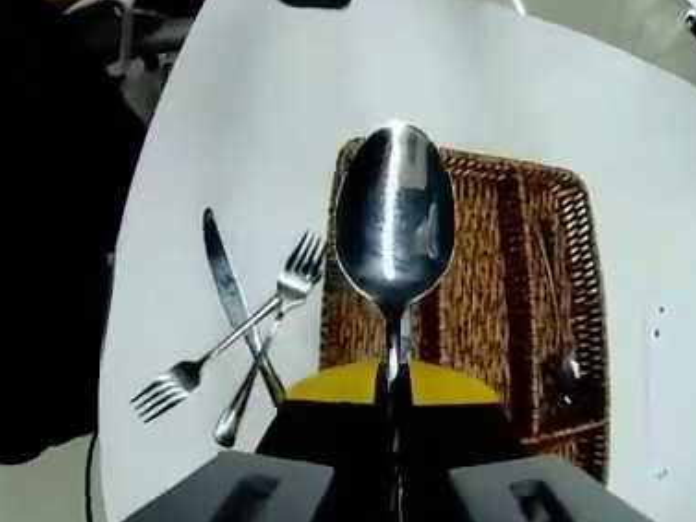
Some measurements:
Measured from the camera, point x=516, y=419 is 31 cm away.
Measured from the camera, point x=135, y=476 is 27 cm away.
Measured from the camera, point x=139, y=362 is 30 cm away.
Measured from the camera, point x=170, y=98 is 36 cm away.
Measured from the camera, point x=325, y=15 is 42 cm away.
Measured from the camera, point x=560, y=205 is 38 cm away.
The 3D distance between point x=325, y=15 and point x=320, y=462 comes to 49 cm.
